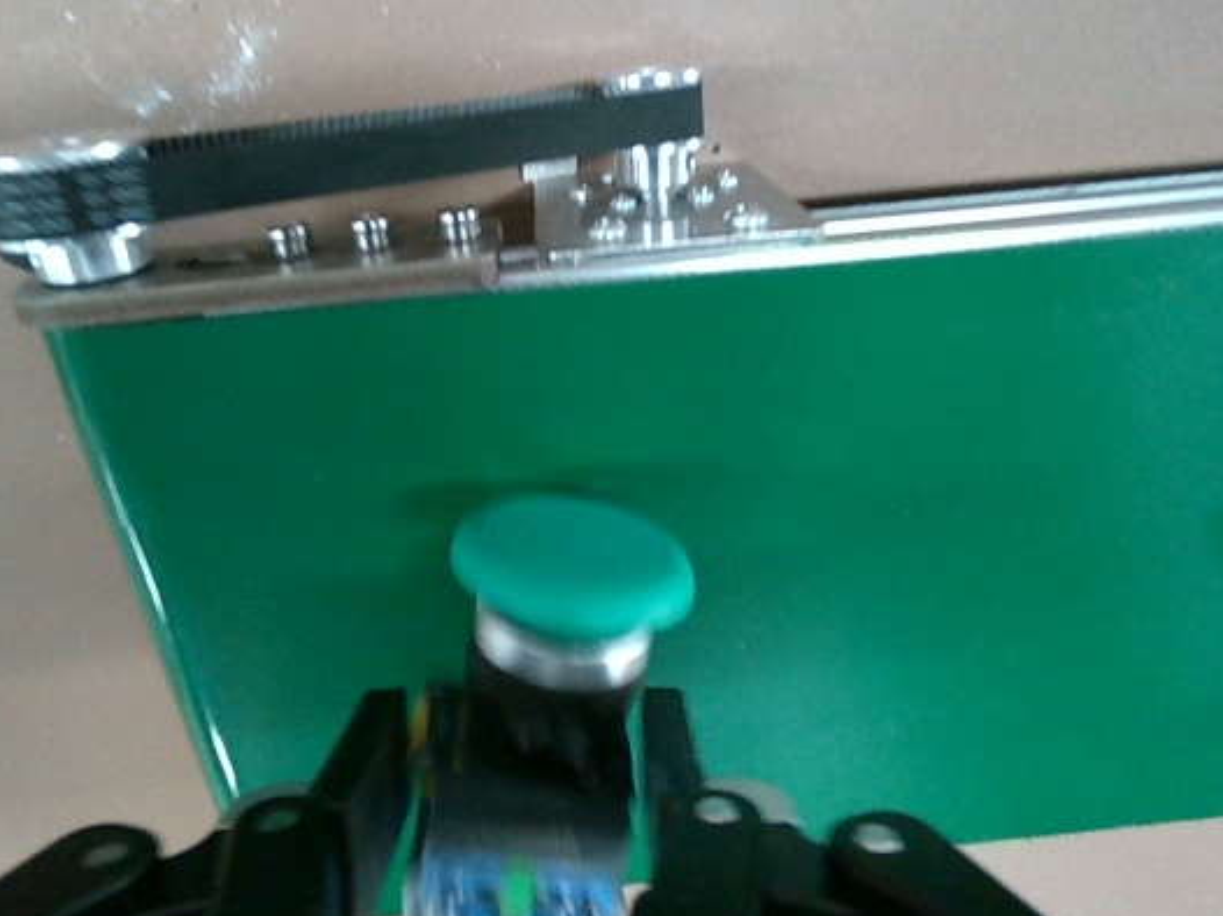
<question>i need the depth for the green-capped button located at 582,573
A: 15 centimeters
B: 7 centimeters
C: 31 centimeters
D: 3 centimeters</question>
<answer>A</answer>
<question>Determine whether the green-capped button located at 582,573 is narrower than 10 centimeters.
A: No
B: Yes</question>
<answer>B</answer>
